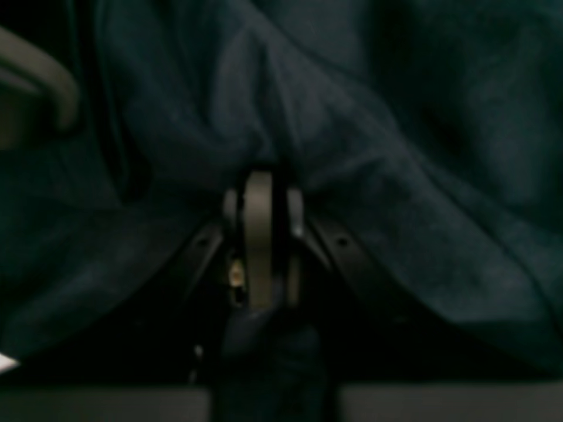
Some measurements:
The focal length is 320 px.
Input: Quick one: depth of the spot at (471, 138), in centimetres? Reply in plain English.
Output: The z-distance from the camera to the spot at (471, 138) is 10.3cm.
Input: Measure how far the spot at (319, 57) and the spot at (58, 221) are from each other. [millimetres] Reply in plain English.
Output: The vector from the spot at (319, 57) to the spot at (58, 221) has a length of 109mm.
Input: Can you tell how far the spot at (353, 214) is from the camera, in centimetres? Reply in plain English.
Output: The distance between the lens and the spot at (353, 214) is 10.7cm.
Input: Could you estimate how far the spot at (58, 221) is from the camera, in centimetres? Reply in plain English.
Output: Seen from the camera, the spot at (58, 221) lies at a depth of 11.7cm.
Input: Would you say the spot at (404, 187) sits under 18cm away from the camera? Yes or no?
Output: Yes
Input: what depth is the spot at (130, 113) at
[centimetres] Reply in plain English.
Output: From the viewpoint of this photo, the spot at (130, 113) is 10.5cm away.
